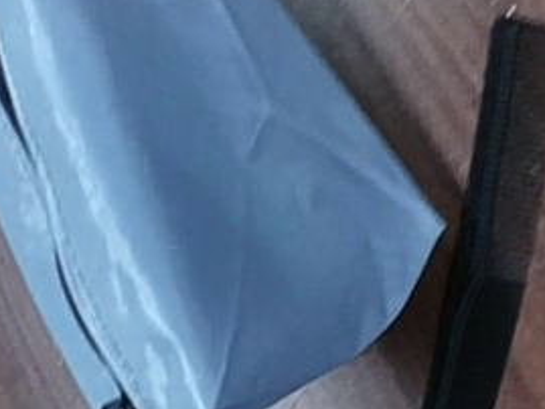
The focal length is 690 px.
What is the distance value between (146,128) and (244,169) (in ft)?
0.091

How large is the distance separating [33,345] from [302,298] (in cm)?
14.4

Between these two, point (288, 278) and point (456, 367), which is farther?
point (456, 367)

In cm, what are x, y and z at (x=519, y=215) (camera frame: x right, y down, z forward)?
(7.9, 0.3, 21.0)

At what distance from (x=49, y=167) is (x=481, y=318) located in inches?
5.49

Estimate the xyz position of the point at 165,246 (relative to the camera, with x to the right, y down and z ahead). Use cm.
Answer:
(-2.2, 0.8, 13.7)

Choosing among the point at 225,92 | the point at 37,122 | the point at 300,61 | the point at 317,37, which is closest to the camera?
the point at 37,122

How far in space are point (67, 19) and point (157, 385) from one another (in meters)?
0.084

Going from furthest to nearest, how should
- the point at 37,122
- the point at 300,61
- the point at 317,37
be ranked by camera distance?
the point at 317,37
the point at 300,61
the point at 37,122

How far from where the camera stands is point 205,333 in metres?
0.134

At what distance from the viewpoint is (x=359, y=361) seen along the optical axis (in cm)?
22.2

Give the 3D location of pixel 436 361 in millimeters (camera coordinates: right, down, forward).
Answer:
(53, 50, 213)

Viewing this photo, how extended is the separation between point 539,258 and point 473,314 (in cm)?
2.8

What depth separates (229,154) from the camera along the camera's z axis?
16.3 centimetres

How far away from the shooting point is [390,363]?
21.9 cm

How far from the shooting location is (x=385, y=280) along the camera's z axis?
190 millimetres

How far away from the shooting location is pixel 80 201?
0.140 meters

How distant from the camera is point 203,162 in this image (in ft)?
0.512

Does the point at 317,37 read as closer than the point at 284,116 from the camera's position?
No

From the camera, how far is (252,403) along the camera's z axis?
147 millimetres

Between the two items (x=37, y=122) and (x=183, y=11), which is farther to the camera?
(x=183, y=11)

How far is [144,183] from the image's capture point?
141 mm
